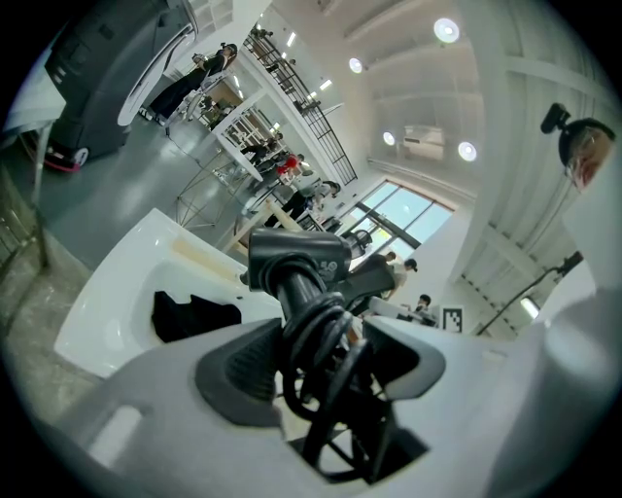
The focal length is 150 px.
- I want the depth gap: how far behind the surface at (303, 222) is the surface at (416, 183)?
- 1.96 meters
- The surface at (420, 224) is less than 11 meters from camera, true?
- Yes
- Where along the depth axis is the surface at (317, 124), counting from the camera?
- 4.78 meters
